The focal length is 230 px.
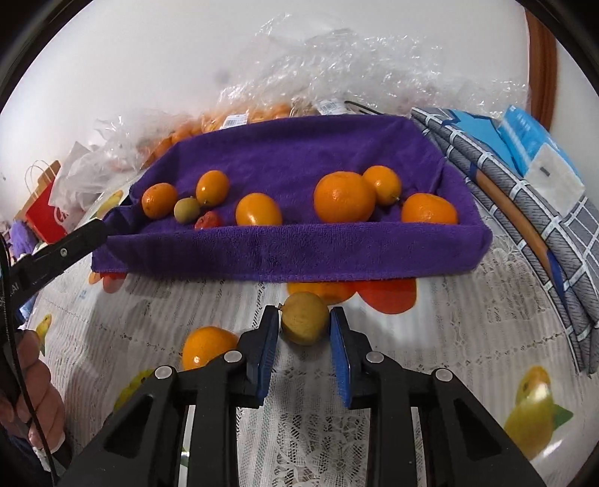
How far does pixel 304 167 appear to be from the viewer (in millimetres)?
227

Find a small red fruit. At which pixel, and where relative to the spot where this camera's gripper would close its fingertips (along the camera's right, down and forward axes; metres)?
(208, 220), offset (-0.073, -0.062, 0.032)

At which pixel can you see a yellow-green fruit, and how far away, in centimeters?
(305, 323), 10.6 centimeters

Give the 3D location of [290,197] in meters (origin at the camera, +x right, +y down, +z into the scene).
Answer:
(-0.012, -0.049, 0.196)

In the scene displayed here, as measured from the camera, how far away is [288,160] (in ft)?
0.795

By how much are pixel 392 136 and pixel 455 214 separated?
147mm

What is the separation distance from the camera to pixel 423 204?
0.132 meters

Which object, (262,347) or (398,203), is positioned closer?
(262,347)

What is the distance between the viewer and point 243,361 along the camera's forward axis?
0.076 metres

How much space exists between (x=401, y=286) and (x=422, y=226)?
0.041 meters

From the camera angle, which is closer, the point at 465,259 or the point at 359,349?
the point at 359,349

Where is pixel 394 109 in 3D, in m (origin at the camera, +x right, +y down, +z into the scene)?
(0.130, -0.210, 0.267)

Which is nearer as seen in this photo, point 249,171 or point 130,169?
point 249,171

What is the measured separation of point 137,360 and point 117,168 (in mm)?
363

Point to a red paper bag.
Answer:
[45,210]

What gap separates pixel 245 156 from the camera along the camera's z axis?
0.268 meters

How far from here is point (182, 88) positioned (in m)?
0.346

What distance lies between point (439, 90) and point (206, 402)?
0.467 m

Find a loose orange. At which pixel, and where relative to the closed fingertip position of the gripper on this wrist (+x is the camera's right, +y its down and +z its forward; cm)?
[207,347], offset (-4.8, 0.8, -3.2)

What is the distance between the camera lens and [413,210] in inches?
5.30

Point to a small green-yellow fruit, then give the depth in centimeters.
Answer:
[186,210], 18.4 centimeters

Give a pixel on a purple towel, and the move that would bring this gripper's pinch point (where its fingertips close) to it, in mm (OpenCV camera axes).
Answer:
(285, 259), offset (-12, -34, 5)

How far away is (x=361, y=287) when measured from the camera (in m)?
0.139
